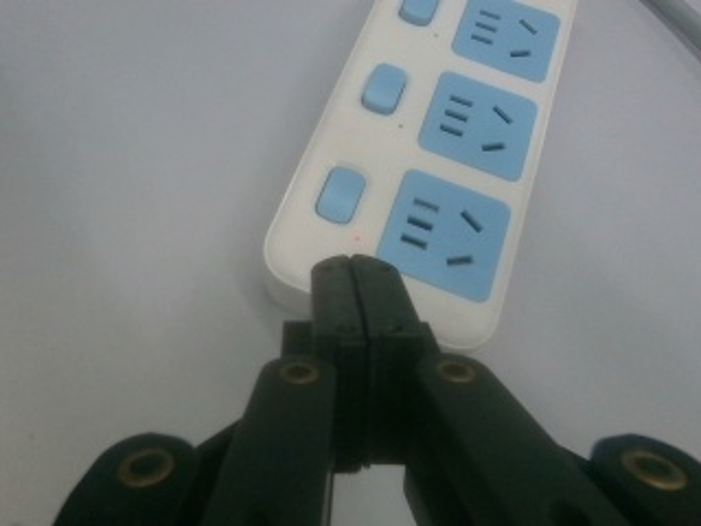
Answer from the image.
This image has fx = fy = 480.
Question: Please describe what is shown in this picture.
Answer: A black robotic gripper with closed jaws is positioned in front of a white and blue power strip lying on a pale surface.

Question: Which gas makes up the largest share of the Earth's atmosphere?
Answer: Nitrogen

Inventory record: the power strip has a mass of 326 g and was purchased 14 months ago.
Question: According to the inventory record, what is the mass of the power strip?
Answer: 326 g

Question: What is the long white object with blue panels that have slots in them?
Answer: It is a power strip.

Question: Which is the far one, the power strip near <415, 154> or the spot at pixel <220, 77>? Return JSON.
Answer: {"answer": "spot at pixel <220, 77>"}

